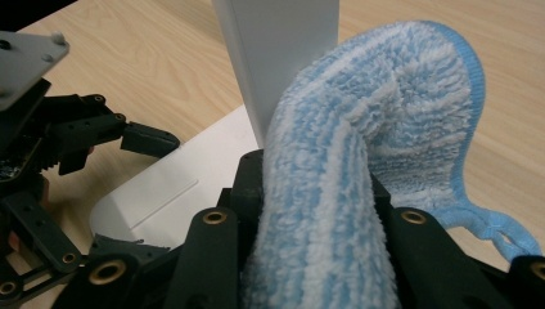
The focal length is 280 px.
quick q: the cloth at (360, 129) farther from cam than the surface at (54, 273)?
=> nope
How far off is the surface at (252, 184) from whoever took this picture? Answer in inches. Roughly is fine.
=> 3 in
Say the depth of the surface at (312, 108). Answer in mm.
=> 86 mm
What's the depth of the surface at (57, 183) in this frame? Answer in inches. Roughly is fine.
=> 9 in
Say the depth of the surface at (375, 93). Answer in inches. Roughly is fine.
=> 4 in
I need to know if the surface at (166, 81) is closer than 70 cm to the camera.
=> yep
